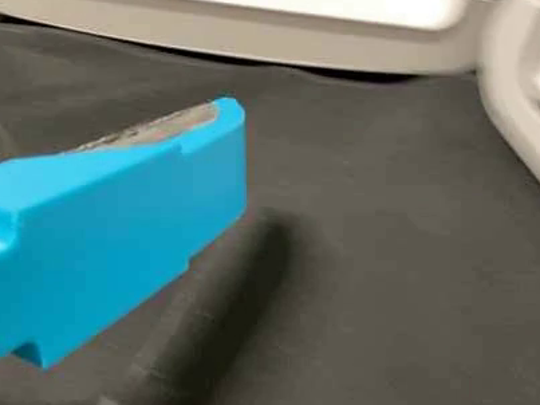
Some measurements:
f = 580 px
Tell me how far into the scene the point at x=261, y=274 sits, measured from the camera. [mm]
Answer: Around 194 mm.
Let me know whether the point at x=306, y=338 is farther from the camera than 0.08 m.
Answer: yes
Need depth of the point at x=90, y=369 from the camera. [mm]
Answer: About 166 mm from the camera.
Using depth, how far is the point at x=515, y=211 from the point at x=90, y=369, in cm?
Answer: Straight line: 15.9 cm.
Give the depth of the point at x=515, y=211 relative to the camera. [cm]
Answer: 22.0 cm, roughly.
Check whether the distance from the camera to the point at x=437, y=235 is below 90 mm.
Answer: no
